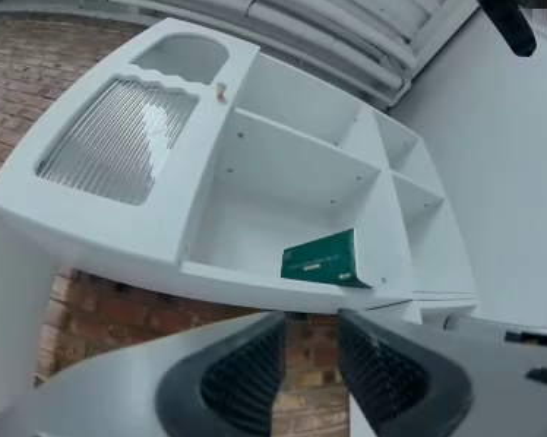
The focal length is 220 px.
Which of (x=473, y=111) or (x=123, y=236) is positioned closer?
(x=123, y=236)

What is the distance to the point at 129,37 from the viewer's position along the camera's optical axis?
2.837 ft

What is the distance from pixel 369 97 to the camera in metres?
1.29

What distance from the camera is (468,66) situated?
78.8cm

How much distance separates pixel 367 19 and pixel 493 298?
1.77 metres

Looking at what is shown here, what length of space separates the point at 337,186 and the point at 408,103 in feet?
4.06

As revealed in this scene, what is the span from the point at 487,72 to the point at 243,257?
1450 millimetres

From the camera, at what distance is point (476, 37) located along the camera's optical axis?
717mm

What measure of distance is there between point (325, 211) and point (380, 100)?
3.489ft

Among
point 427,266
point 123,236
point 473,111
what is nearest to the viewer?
point 123,236

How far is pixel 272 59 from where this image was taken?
0.58m

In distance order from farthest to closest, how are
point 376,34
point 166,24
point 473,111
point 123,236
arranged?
1. point 376,34
2. point 473,111
3. point 166,24
4. point 123,236

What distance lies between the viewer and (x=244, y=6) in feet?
2.76

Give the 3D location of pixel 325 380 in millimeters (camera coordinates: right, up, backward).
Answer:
(128, -448, -519)

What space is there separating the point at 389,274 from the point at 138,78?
64.2 centimetres

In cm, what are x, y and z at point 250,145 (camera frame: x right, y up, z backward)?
(-5.5, 16.8, -49.6)

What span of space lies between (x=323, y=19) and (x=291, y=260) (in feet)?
4.76

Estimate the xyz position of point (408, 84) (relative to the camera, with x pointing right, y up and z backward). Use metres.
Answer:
(0.827, 0.852, -1.079)

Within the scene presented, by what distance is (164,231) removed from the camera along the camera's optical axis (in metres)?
0.26

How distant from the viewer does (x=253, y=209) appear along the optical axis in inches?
24.19

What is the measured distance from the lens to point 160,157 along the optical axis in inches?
12.17

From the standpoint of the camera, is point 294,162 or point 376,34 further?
point 376,34
